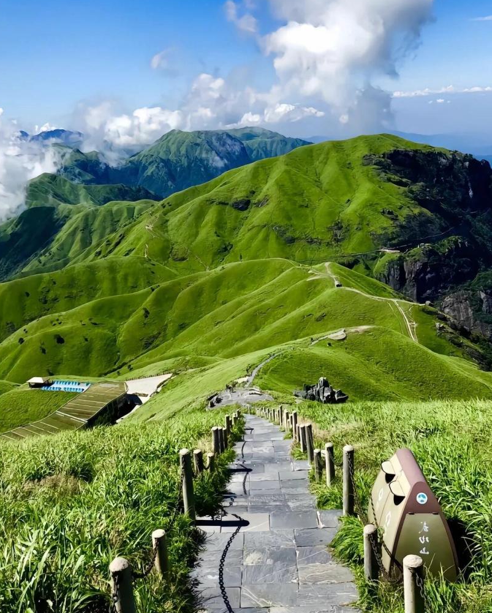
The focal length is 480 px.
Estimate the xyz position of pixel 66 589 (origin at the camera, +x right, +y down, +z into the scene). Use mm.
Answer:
(-2429, 3856, 6717)

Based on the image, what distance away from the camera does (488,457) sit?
11220 millimetres

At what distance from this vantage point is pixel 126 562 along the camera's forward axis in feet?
21.2

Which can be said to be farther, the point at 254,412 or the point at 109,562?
the point at 254,412

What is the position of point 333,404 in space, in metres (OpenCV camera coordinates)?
(6.31, 7.12, 34.48)

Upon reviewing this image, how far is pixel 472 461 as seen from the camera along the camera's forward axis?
999cm

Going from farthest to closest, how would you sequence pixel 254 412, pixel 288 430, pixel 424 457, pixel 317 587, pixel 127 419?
pixel 127 419 → pixel 254 412 → pixel 288 430 → pixel 424 457 → pixel 317 587

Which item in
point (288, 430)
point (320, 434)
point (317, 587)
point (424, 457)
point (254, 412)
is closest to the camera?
point (317, 587)

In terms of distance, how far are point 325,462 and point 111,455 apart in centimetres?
633

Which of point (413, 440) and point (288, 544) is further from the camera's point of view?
point (413, 440)

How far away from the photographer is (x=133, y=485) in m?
11.0

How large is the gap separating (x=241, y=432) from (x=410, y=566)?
1826cm

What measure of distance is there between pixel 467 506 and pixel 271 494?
5.82 m

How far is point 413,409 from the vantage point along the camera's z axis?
71.2 ft

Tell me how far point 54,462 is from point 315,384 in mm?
42420

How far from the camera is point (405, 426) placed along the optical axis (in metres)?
16.4

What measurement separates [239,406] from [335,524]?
25.7 metres

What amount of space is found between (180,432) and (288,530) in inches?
341

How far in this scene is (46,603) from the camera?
6.57m

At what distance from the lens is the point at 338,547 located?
9.38 metres

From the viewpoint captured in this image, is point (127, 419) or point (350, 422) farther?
point (127, 419)

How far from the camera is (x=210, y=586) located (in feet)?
28.4

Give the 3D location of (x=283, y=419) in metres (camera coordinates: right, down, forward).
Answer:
(1.99, 5.90, 24.98)
